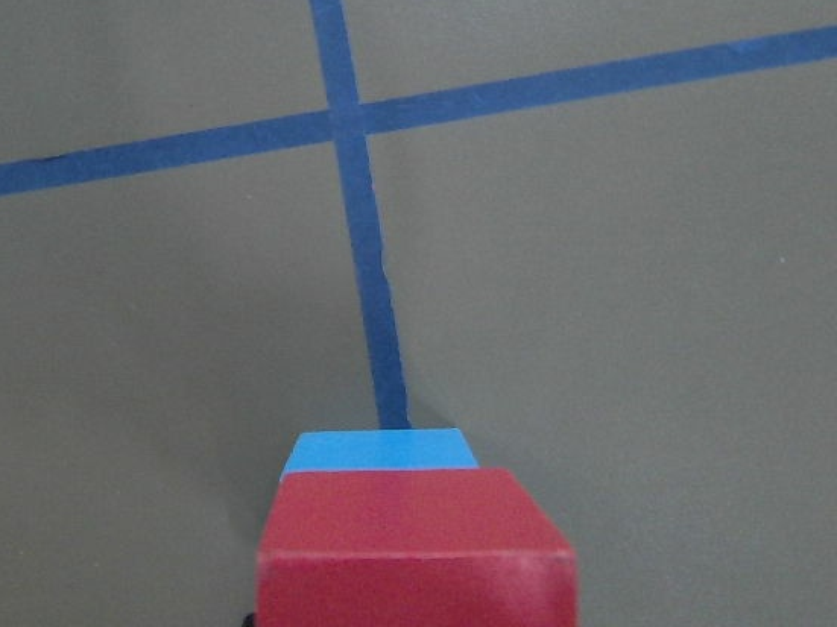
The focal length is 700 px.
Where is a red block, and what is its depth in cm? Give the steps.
Location: (389, 547)
Edges: (260, 548), (570, 548)
Size in the image = 570 − 260 = 310 px
Actual size ≈ 5.4 cm
Distance = focal length × actual size ÷ size in the image = 700 × 5.4 ÷ 310 = 12.2 cm
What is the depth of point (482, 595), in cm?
12.1
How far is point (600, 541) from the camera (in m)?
0.220
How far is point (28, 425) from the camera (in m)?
0.225
